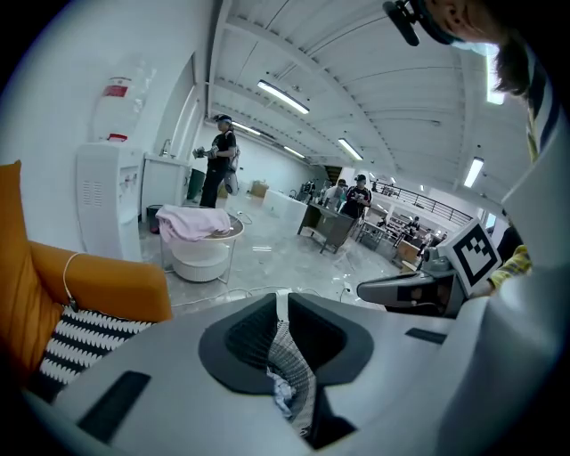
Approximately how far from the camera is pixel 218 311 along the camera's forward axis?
7.6cm

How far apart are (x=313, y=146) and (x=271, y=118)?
1996 millimetres

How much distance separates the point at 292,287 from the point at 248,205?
9.680ft

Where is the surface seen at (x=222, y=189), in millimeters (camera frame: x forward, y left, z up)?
(3602, 1667, 1112)

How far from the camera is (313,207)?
8.666 feet

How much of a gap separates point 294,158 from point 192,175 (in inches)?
166.36

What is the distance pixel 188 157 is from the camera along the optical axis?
134.58 inches

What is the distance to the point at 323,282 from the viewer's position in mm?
1475

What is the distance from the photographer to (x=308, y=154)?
519.2 centimetres

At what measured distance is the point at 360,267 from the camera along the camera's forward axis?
226.6cm

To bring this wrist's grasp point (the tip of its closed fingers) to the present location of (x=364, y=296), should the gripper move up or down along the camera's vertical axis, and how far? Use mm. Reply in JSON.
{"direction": "down", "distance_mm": 39}

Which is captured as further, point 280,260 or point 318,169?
point 318,169

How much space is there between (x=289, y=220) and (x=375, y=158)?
3506 mm

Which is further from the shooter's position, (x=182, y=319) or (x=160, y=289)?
(x=160, y=289)

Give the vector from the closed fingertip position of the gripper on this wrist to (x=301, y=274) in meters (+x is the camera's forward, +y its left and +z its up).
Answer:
(1.381, -0.232, -0.486)

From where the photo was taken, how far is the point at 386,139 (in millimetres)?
2399

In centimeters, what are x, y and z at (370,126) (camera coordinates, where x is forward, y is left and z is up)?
(222.2, -200.1, 226.4)

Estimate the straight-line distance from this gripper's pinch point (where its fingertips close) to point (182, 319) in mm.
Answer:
83

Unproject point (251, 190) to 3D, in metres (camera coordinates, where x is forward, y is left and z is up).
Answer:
(5.379, 1.194, 1.567)

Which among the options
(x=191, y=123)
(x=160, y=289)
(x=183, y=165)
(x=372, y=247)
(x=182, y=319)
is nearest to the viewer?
(x=182, y=319)

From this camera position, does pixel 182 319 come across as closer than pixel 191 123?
Yes

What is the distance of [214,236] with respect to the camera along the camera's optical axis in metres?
0.715

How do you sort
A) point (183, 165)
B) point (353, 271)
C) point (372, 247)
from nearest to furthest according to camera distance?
point (183, 165), point (353, 271), point (372, 247)

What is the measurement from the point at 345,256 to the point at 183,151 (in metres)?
4.767

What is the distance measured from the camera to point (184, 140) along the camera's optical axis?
2686 mm

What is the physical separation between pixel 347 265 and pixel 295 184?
13.807 feet

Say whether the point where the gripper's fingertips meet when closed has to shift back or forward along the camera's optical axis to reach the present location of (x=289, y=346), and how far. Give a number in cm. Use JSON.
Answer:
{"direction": "forward", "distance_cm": 31.9}
